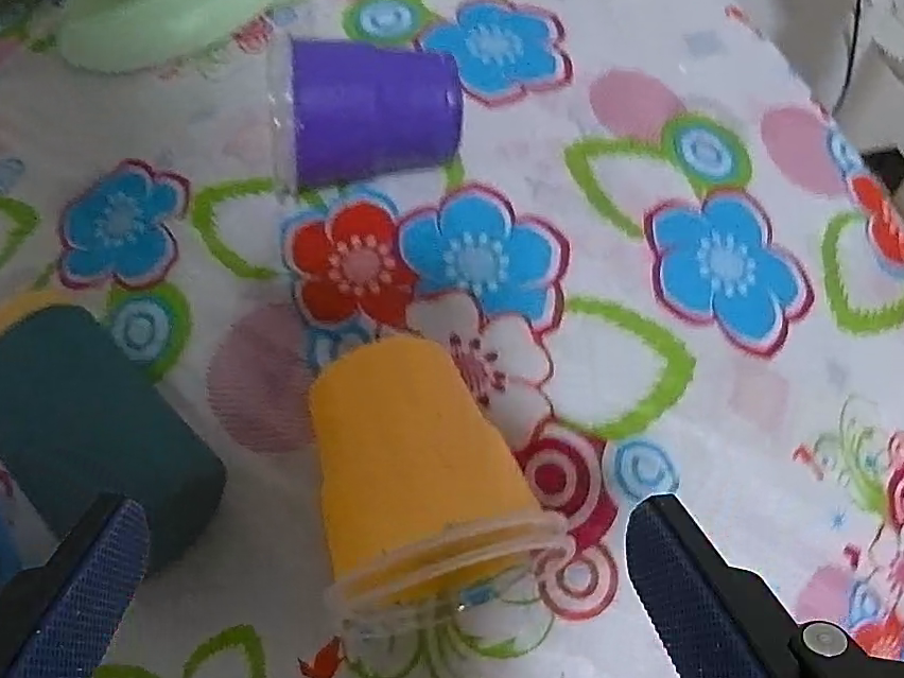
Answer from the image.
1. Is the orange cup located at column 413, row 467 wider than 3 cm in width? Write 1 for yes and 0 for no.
1
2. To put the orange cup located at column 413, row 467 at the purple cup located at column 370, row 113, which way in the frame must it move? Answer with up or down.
Up
